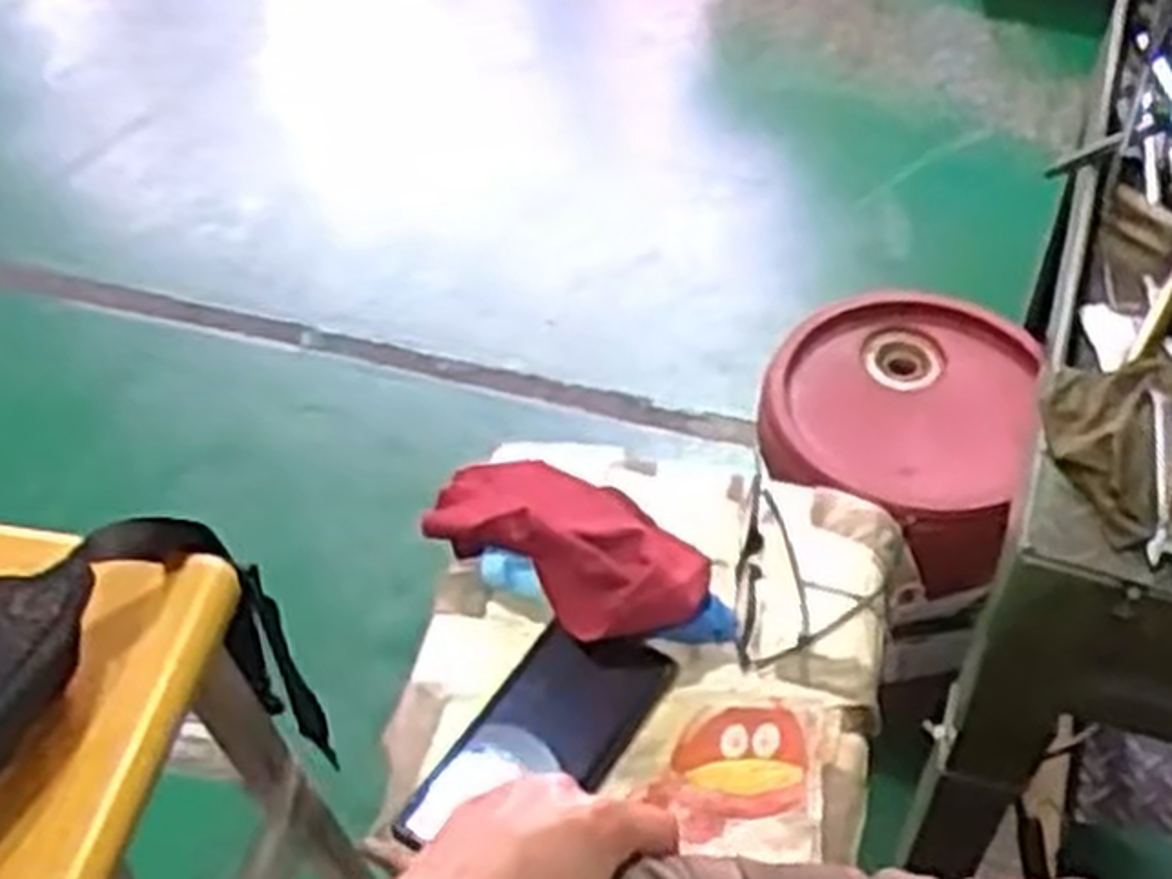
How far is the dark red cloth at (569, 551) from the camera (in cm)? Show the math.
Edges: (460, 469), (688, 624)
Real span ≈ 15.6 cm
Apparent span = √((688 - 460)² + (624 - 469)²) = 276 px
Focal length ≈ 1460 px
Depth = focal length × real span / apparent span = 1460 × 15.6 / 276 = 82.5 cm
